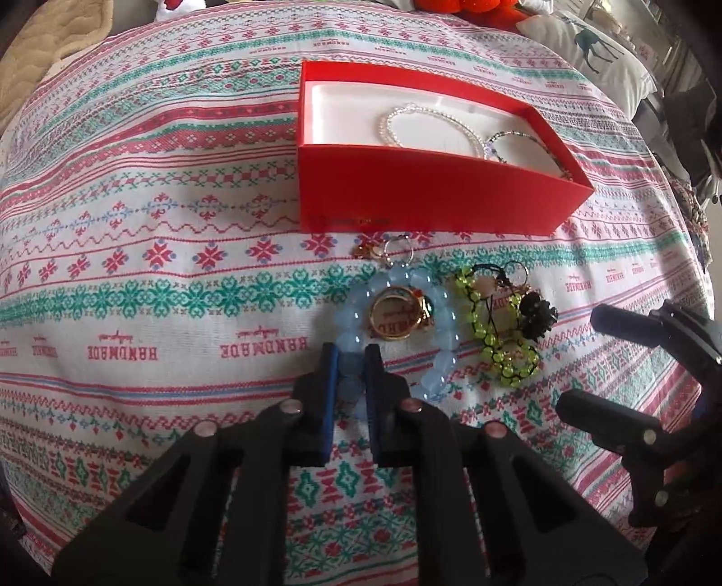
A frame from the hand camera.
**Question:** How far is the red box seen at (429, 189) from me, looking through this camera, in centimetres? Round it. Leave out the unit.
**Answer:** 12

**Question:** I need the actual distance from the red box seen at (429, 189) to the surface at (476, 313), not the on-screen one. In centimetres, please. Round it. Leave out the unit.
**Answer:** 7

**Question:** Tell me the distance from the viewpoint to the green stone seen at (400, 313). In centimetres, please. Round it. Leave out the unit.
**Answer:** 13

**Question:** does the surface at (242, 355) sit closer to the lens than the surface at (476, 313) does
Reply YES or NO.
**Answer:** YES

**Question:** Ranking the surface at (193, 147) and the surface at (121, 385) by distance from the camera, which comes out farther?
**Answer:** surface at (193, 147)

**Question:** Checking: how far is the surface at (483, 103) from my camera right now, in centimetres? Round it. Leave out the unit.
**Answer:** 16

